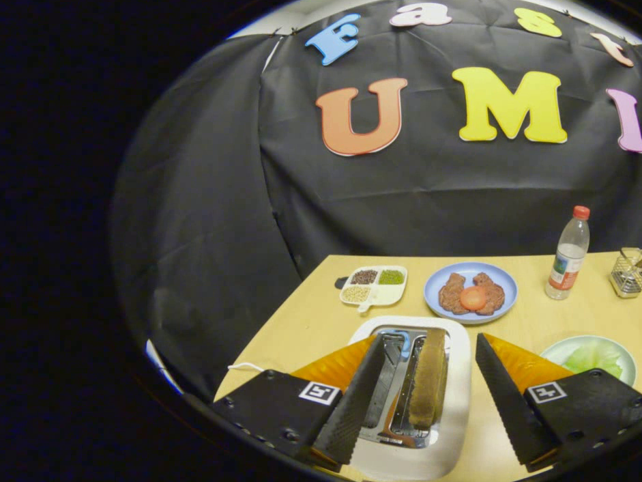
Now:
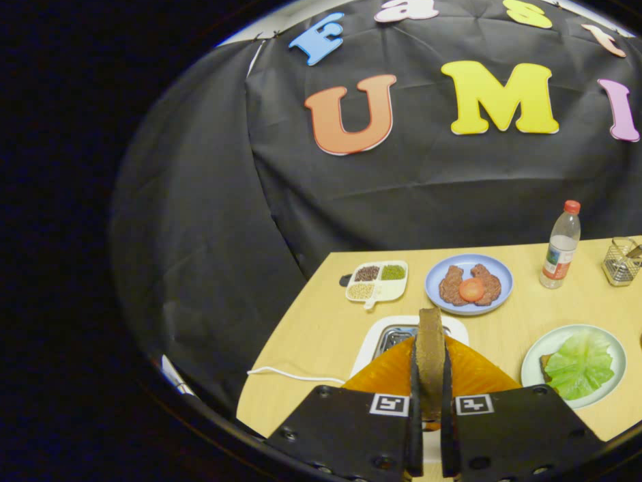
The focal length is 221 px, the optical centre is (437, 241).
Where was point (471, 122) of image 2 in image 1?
[480, 129]
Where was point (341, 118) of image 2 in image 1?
[350, 119]
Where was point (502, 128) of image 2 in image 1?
[510, 135]
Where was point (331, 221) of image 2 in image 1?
[332, 223]
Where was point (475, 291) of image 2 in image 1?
[477, 300]
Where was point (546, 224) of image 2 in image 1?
[553, 235]
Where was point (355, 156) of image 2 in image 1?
[361, 158]
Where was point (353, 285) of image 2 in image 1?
[348, 288]
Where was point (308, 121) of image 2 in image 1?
[317, 120]
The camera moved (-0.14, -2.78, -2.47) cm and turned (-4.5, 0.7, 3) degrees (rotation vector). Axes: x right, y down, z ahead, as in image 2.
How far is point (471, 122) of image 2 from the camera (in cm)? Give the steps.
Match in image 1: (480, 129)
Lens distortion: too large to triangulate
Depth ≈ 58.1 cm
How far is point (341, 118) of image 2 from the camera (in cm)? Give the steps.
Match in image 1: (350, 119)
Lens distortion: too large to triangulate
Depth ≈ 55.4 cm
